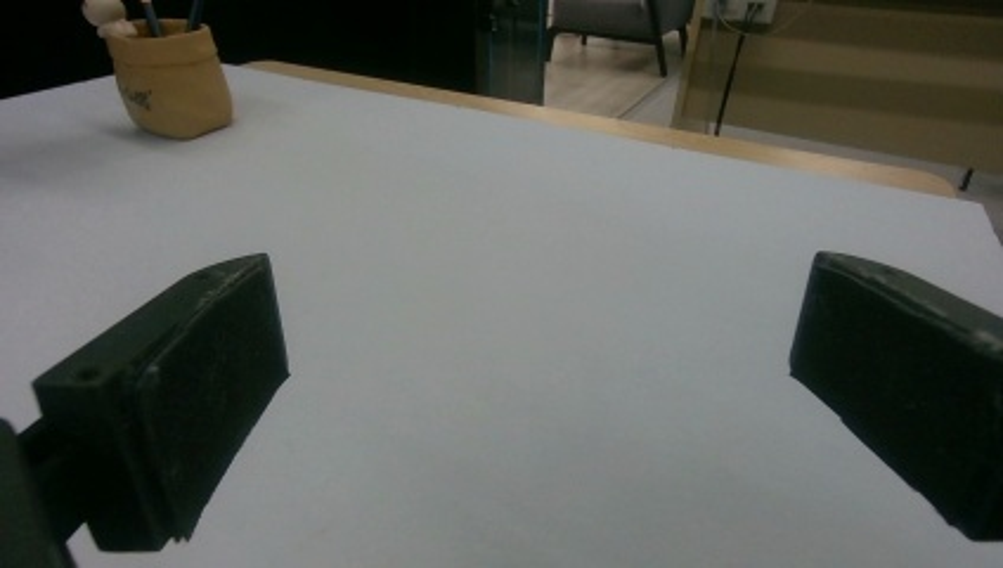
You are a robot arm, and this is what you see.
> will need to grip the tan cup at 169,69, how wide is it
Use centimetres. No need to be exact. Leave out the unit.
8
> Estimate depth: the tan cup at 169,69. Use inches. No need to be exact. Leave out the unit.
15
